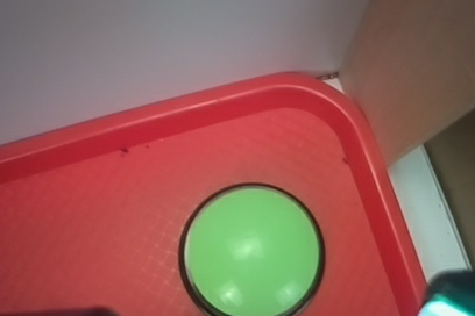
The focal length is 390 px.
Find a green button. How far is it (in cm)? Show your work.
Pixel: (252, 252)
Edge pixels: (210, 200), (295, 313)
Apparent size = √((295 - 210)² + (313 - 200)²) = 141 px
True size ≈ 7.8 cm
Distance = focal length × true size / apparent size = 390 × 7.8 / 141 = 21.6 cm
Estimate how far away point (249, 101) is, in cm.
25.7
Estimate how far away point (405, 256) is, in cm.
23.5
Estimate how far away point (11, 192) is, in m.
0.240
